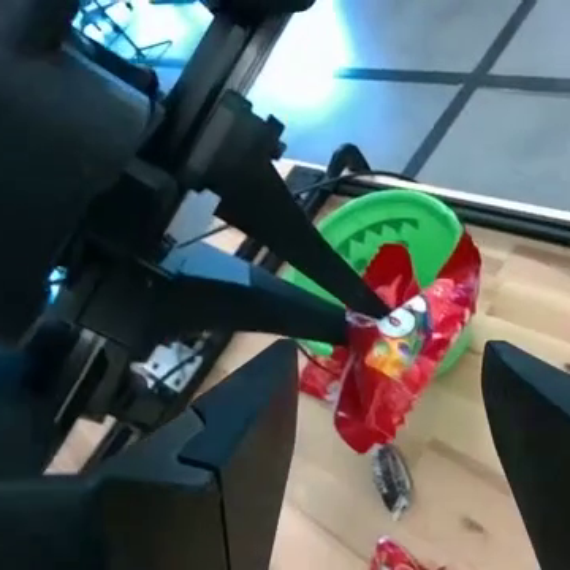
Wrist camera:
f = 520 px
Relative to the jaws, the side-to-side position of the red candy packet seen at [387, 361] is 2 millimetres to the left.
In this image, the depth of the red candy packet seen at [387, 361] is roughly 138 millimetres.
